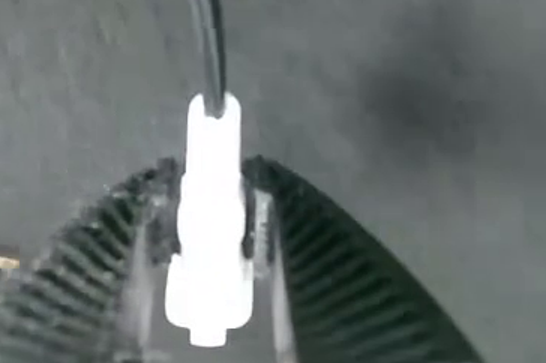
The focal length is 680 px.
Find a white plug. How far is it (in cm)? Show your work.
Pixel: (210, 273)
Edges: (209, 117), (209, 347)
Size in the image = 347 − 117 = 230 px
Physical size ≈ 4.4 cm
Depth = focal length × physical size ÷ size in the image = 680 × 4.4 ÷ 230 = 13.0 cm
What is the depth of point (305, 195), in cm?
12.2
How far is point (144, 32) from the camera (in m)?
0.159
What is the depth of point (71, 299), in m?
0.095
